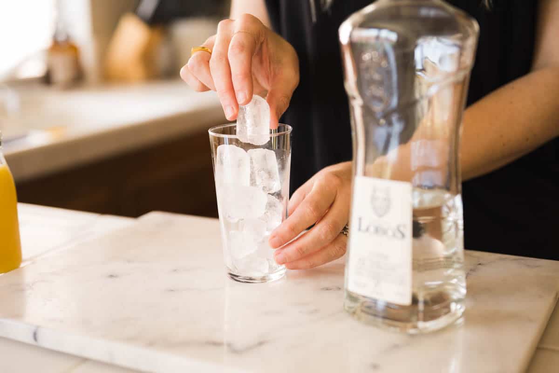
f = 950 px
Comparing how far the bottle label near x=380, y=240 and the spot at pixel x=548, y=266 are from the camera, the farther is the spot at pixel x=548, y=266.
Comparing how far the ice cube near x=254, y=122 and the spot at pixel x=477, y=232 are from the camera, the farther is the spot at pixel x=477, y=232.
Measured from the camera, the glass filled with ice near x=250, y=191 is 78.2 centimetres away.
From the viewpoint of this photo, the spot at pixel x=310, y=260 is 80.8 centimetres away.
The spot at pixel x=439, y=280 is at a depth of 70.0 centimetres.
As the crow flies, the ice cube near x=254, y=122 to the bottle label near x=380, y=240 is 17.2 centimetres.
